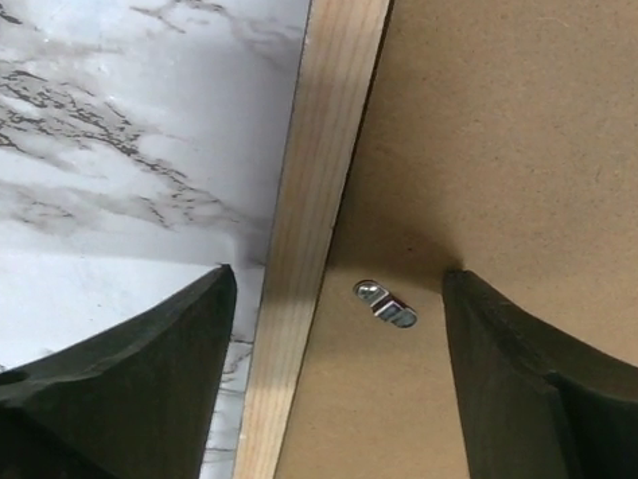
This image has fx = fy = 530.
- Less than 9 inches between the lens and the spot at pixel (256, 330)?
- yes
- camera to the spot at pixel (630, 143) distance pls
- ~5.3 inches
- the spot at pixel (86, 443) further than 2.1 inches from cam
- yes
